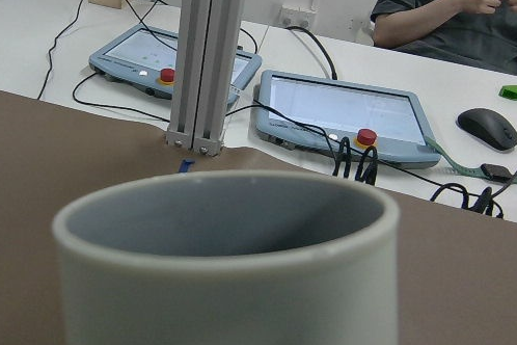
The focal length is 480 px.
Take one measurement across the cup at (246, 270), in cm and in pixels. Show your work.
Actual span ≈ 8.5 cm
Edges: (60, 270), (395, 270)
Apparent span = 395 − 60 = 335 px
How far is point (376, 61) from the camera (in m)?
1.112
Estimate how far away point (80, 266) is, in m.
0.114
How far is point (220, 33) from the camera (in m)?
0.500
